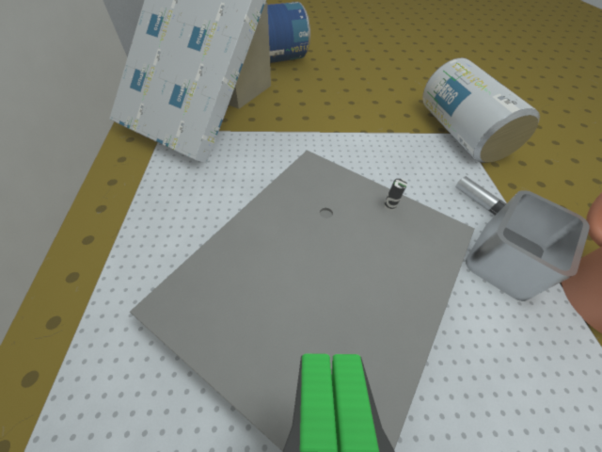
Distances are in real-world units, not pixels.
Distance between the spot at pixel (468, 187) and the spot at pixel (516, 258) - 4.0in
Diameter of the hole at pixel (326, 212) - 0.5in
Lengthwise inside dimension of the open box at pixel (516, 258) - 2.4in
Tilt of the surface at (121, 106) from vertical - 47 degrees
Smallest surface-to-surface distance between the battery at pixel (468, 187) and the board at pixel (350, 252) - 1.8in
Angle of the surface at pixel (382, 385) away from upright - 90 degrees
